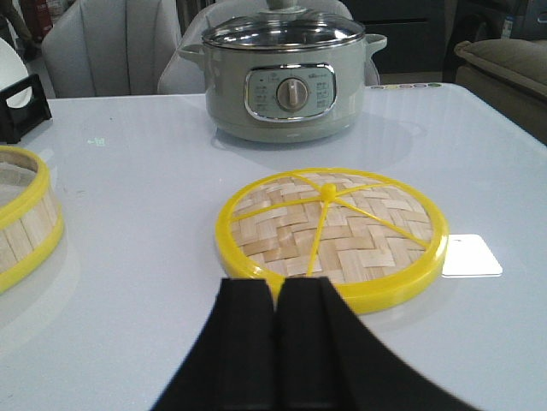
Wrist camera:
Prompt: Camera-to-point (398, 166) range? Answer in a sentence.
Response: Along the camera's viewing axis, point (398, 166) is 0.548 m out.

Prompt: Is point (286, 132) nearer to the point the photo was taken from than point (490, 320)? Return a boolean.
Response: False

Prompt: the depth at point (526, 365)? Answer in a sentence.
Response: Along the camera's viewing axis, point (526, 365) is 0.287 m out.

Prompt: How far from the camera would you say point (522, 144) is? Answer in a sentence.
Response: The picture puts point (522, 144) at a depth of 0.591 m.

Prompt: What's the distance from my viewpoint to point (454, 381)? Answer in a sentence.
Response: Point (454, 381) lies at roughly 0.279 m from the camera.

Prompt: What distance is there between point (398, 166) and point (526, 365)? Answer in a sentence.
Response: From point (398, 166) to point (526, 365) it is 0.302 m.

